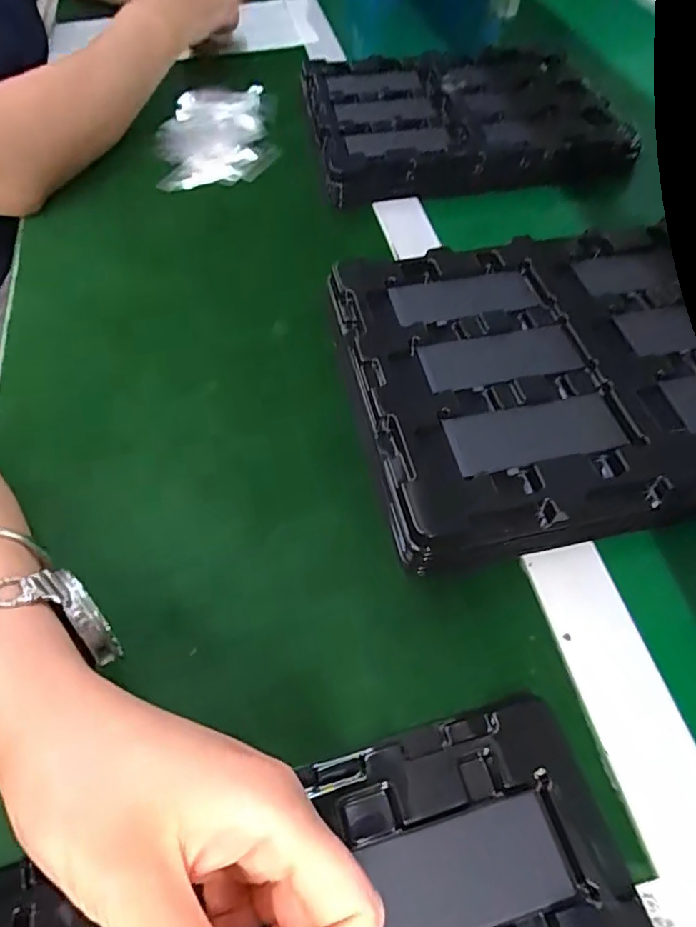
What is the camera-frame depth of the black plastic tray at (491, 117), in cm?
55.5
